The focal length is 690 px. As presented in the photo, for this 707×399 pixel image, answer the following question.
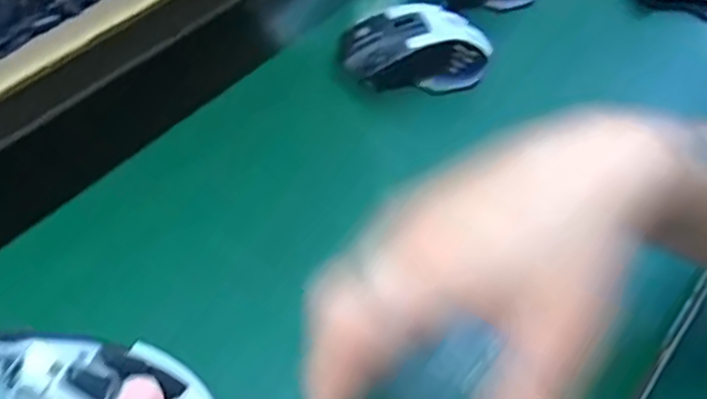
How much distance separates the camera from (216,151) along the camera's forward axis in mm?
502

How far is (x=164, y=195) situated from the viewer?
18.94 inches

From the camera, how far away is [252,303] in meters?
0.49

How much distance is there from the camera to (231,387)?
1.558ft

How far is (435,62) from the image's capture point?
505mm

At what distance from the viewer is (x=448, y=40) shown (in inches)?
19.83

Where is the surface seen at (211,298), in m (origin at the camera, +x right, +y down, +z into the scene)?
(-0.101, 0.071, 0.484)

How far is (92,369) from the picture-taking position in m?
0.24

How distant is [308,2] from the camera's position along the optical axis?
614 mm

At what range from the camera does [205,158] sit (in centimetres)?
49.7

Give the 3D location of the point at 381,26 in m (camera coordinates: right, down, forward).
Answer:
(0.020, -0.122, 0.512)
